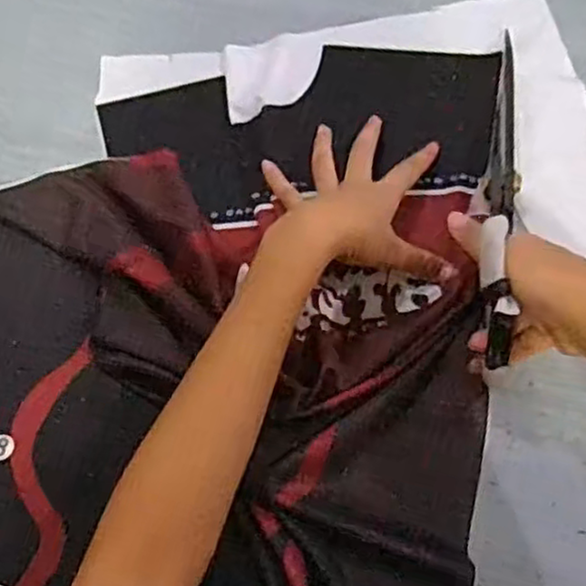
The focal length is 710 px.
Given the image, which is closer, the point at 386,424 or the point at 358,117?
the point at 386,424

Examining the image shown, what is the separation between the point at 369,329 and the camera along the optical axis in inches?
18.30

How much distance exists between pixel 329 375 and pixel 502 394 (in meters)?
0.114

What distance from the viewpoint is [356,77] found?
573mm

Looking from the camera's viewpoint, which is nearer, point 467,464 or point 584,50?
point 467,464

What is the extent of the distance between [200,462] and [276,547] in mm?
76

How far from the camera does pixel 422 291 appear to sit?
0.481 meters

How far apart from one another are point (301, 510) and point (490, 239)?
188 mm

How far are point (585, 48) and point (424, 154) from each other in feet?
0.594

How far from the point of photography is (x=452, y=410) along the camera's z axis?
449mm

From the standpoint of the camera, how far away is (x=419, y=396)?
44.8 cm

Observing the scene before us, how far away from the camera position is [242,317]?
0.394 metres

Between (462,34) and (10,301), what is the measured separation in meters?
0.404

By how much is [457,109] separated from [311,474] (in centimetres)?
30.8

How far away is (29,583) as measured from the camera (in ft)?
1.325

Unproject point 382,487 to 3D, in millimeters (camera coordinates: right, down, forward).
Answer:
(54, 118, 420)

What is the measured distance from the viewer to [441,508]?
0.421 metres

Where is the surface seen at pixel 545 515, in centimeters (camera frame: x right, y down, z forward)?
(15.3, 13.6, 42.3)

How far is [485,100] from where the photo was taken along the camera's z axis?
1.855 ft

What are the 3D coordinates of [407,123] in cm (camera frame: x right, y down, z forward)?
(8.6, -12.5, 55.5)
